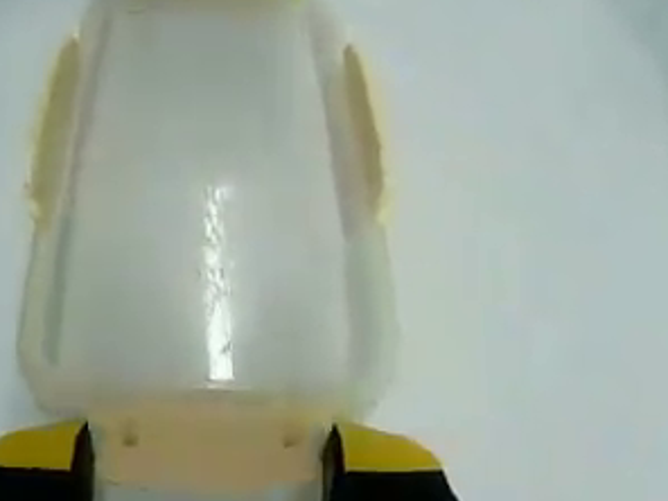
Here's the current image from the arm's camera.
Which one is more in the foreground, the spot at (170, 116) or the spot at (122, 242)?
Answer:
It's the spot at (122, 242).
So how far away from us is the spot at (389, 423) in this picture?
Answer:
Roughly 5.7 inches.
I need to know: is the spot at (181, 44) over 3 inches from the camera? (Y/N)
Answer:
Y
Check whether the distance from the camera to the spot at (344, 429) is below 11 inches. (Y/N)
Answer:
Y
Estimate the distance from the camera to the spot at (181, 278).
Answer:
Estimated at 5.2 inches.
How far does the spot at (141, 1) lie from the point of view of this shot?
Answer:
7.1 inches, roughly.
